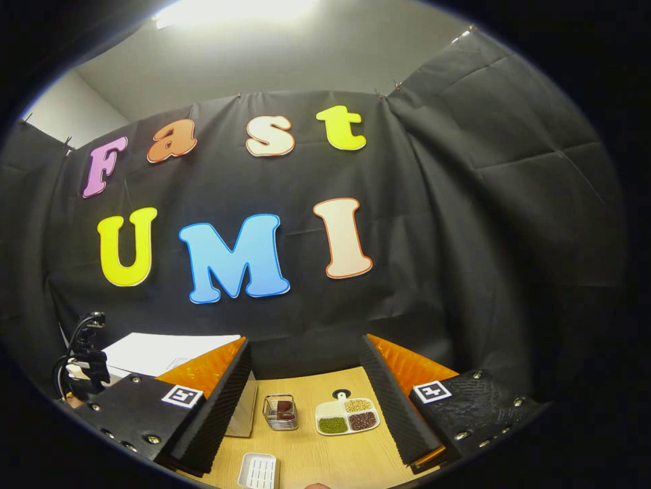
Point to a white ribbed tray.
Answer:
(256, 471)

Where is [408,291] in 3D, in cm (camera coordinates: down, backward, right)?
(19.1, -74.4, 31.0)

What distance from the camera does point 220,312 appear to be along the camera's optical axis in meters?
0.607

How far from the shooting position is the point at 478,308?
1.782 ft

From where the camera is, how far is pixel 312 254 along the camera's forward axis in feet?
2.319

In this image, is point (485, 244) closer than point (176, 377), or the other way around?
point (176, 377)

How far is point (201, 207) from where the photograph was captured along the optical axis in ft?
2.081

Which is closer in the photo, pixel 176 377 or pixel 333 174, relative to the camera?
pixel 176 377

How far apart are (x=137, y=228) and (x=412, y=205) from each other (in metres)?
1.031

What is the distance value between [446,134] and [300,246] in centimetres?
71.9

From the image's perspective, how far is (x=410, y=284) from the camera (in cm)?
74.8

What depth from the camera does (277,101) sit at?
770 millimetres

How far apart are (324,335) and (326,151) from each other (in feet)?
2.507

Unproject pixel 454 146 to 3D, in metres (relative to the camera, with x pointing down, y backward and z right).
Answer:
(-0.393, -0.599, 0.468)

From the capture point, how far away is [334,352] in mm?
662

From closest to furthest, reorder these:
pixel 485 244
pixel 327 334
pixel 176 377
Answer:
pixel 176 377 → pixel 485 244 → pixel 327 334

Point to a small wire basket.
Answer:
(280,412)

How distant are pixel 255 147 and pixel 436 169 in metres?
0.682

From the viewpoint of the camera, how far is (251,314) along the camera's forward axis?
0.630 metres
